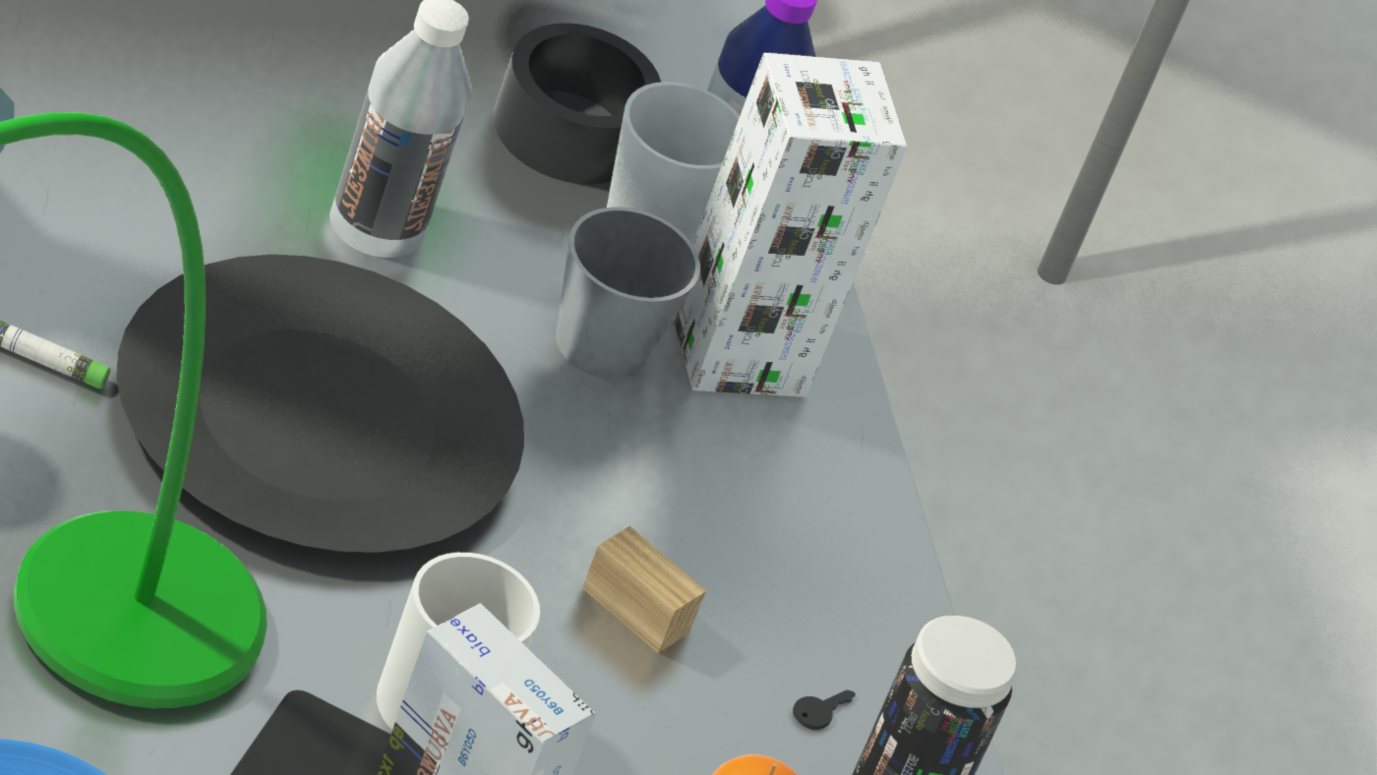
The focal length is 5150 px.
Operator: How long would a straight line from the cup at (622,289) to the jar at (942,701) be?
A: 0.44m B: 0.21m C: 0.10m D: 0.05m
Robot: A
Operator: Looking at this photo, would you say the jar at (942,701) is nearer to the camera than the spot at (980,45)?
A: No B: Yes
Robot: B
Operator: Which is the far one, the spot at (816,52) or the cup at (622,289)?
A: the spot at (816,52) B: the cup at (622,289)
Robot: A
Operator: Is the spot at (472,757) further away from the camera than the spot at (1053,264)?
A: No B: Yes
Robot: A
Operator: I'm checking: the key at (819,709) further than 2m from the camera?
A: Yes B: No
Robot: A
